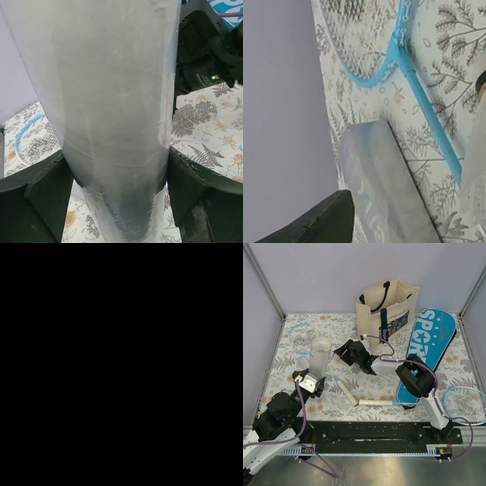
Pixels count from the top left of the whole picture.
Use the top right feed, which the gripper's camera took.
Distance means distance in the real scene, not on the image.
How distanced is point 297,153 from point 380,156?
0.833 feet

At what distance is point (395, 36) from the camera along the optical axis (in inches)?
11.70

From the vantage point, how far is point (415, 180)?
12.67 inches

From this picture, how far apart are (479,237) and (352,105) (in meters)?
0.22

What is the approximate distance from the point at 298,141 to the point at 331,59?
0.446 feet

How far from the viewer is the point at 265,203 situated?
548 mm

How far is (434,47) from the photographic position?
0.887 ft

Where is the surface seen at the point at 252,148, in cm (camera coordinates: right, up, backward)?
(-13.4, -3.3, -54.4)

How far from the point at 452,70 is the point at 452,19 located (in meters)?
0.03

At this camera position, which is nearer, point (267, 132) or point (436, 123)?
point (436, 123)

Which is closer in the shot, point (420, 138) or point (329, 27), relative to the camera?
point (420, 138)

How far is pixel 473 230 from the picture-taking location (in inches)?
10.07

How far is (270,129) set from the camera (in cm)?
55.2

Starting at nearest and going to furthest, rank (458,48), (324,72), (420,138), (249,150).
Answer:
(458,48)
(420,138)
(324,72)
(249,150)

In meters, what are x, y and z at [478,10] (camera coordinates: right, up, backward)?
(0.061, 0.059, -0.224)

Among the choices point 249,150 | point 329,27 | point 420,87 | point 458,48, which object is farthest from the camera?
point 249,150

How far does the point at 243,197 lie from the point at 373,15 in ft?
0.98

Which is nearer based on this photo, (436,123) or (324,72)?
(436,123)

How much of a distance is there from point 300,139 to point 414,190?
10.89 inches

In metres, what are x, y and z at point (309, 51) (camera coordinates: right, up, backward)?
(-0.068, 0.089, -0.569)

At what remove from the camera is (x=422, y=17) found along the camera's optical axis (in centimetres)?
28.0

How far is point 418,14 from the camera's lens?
284mm

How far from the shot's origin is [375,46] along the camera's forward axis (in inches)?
14.08
